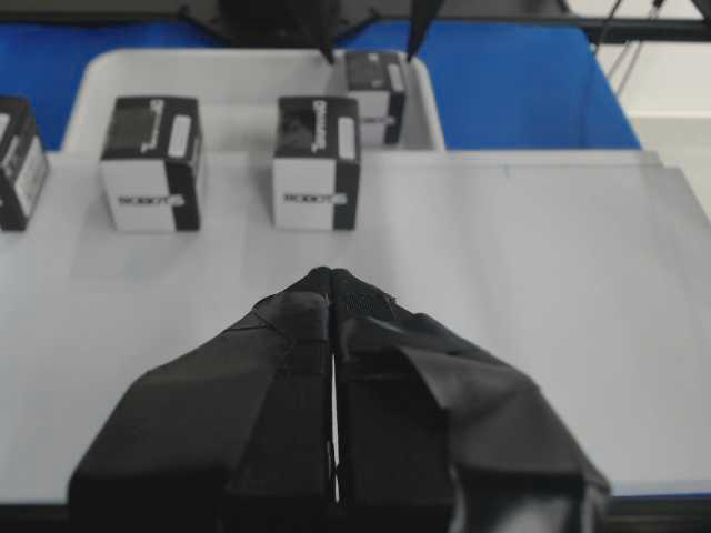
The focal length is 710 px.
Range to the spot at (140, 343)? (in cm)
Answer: Roughly 35.8 centimeters from the viewpoint.
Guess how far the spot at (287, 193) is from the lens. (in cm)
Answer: 39.0 centimeters.
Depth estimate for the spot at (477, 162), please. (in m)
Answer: Approximately 0.463 meters.
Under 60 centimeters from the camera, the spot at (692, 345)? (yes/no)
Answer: yes
